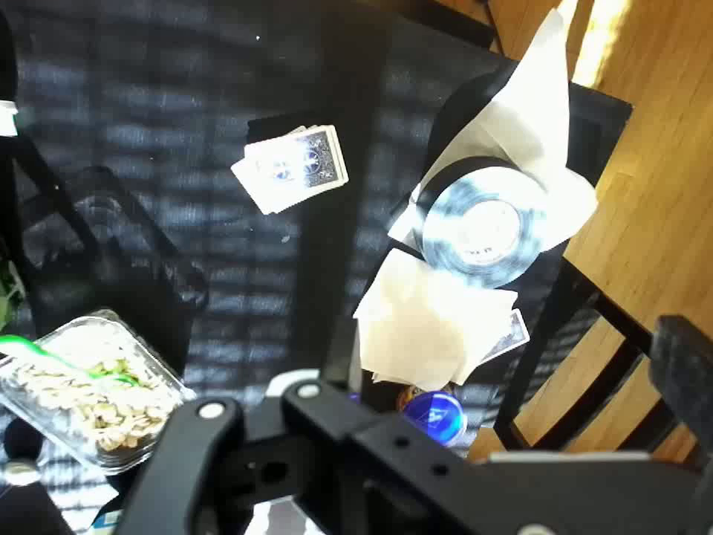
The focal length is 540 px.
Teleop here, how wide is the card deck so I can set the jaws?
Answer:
For the card deck, the width is 7 cm.
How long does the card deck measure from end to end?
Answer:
The physical length of the card deck comes to roughly 11 cm.
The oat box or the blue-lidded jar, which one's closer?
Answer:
Of the blue-lidded jar and the oat box, nearest the camera position is the oat box.
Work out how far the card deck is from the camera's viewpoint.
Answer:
The range from the camera to the card deck is 59 cm.
